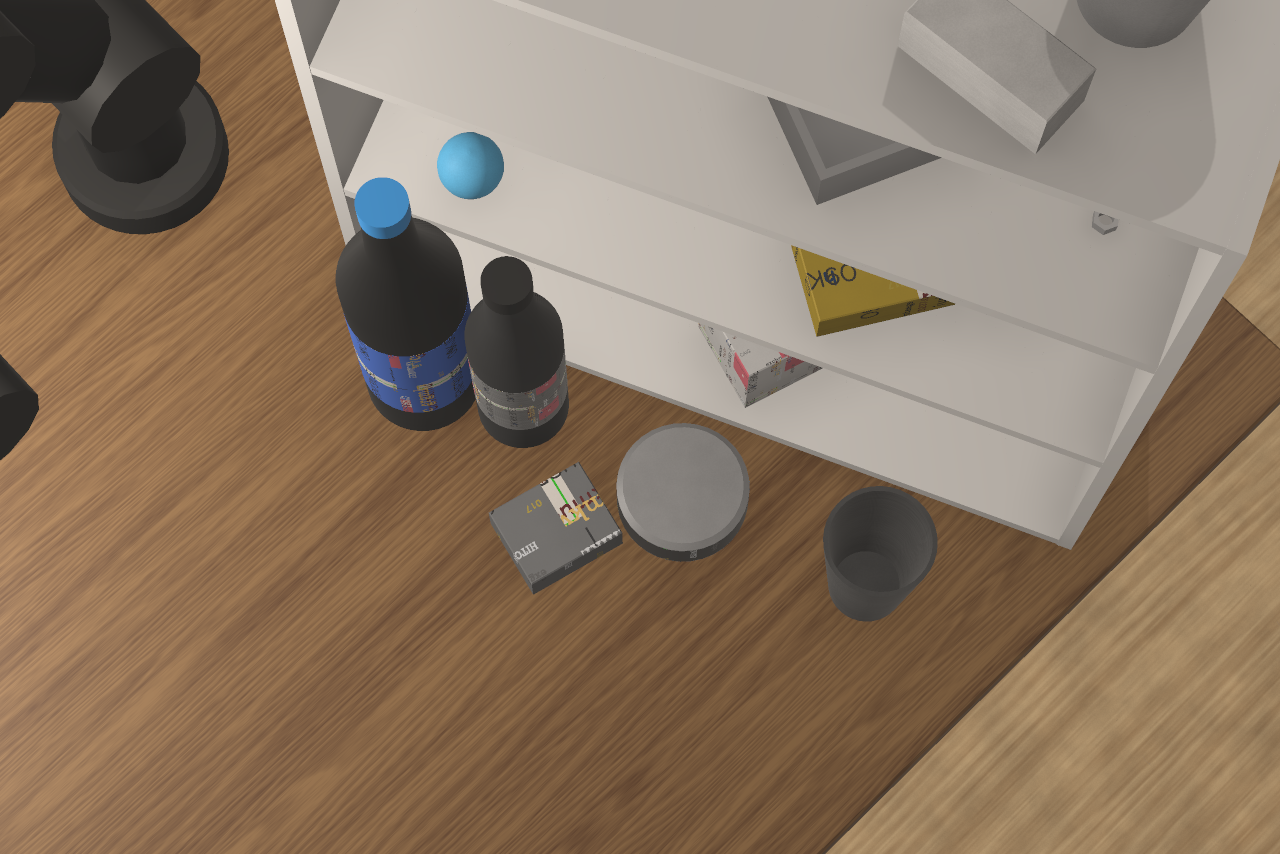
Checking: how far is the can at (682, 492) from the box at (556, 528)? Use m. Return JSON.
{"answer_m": 0.08}
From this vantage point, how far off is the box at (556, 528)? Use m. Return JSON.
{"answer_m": 1.70}
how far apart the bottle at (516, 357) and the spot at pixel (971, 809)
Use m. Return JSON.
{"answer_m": 1.16}
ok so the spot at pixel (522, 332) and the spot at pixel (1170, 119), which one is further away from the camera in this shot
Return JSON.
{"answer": "spot at pixel (522, 332)"}
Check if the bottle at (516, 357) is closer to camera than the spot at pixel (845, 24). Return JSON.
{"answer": false}
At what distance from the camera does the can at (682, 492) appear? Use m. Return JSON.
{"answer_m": 1.70}
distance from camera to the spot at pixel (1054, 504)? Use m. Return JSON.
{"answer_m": 1.72}
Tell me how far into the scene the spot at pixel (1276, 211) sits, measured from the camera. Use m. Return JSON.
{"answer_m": 2.79}
